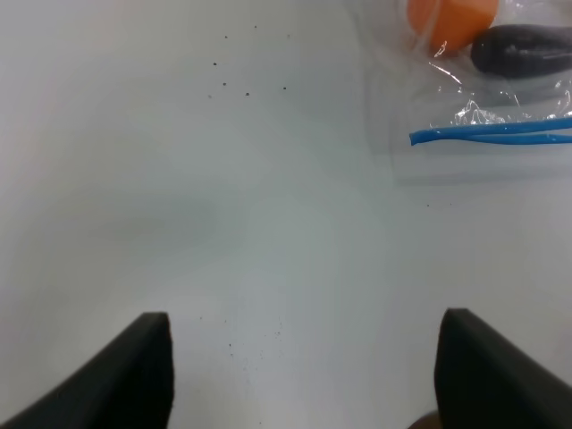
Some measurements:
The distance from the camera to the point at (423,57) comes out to 52.9 cm.
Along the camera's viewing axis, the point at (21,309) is 38.7 cm out.
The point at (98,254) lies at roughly 41.3 cm from the camera.
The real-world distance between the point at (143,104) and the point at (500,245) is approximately 32.9 cm.
